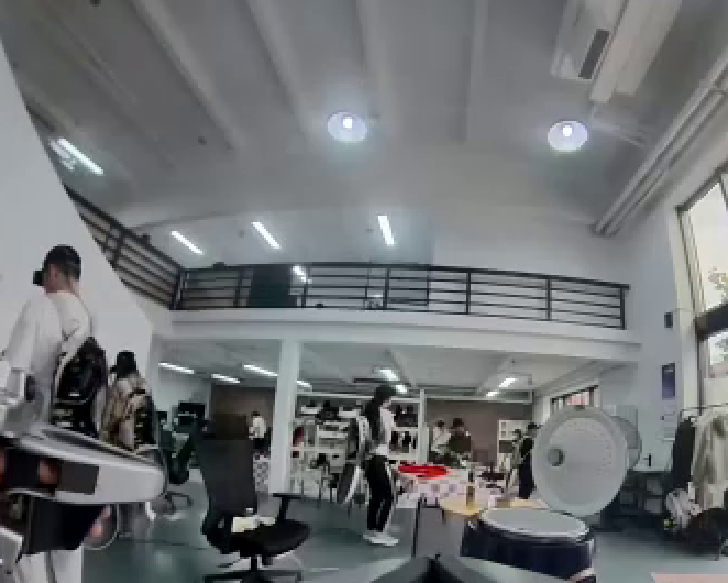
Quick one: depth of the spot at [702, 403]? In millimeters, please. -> 2769
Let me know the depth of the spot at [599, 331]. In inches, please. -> 173.2
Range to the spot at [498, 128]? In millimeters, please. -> 5259
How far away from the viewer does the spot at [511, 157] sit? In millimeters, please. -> 5654
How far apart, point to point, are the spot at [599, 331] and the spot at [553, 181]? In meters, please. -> 2.978
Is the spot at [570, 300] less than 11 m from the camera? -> Yes
